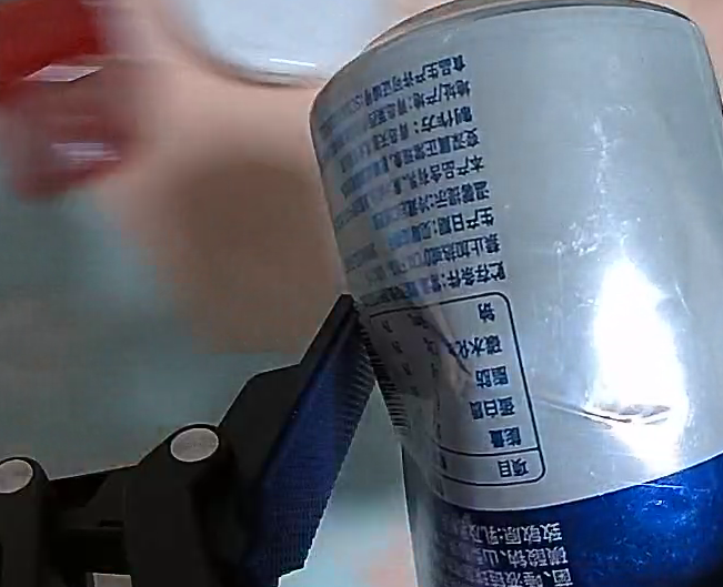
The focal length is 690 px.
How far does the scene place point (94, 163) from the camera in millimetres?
232

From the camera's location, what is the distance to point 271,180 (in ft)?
0.83

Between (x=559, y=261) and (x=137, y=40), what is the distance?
0.24 m

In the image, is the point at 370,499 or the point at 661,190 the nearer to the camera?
the point at 661,190

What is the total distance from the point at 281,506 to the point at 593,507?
1.53 inches

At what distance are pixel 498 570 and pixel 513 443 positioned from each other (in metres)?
0.02

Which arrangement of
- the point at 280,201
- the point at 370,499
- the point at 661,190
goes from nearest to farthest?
the point at 661,190 < the point at 370,499 < the point at 280,201

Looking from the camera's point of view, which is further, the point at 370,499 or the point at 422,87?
the point at 370,499

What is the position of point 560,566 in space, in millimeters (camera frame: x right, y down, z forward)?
(21, 34, 76)

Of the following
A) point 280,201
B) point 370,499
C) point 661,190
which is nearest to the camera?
point 661,190

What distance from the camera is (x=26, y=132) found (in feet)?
0.63

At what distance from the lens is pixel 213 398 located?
0.730ft

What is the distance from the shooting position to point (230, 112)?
0.26 m

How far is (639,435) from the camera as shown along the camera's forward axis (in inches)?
2.88

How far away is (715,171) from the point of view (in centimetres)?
8.0

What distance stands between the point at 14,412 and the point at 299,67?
0.17m

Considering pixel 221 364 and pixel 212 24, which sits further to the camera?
pixel 212 24

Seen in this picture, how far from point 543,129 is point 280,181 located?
0.608 ft

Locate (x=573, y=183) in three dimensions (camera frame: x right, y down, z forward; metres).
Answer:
(0.025, -0.013, 0.076)

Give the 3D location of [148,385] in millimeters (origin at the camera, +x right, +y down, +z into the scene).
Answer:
(-72, 33, 221)

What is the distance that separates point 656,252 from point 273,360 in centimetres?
17.0

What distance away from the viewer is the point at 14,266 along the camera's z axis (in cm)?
22.6

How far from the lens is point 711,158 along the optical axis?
0.08m
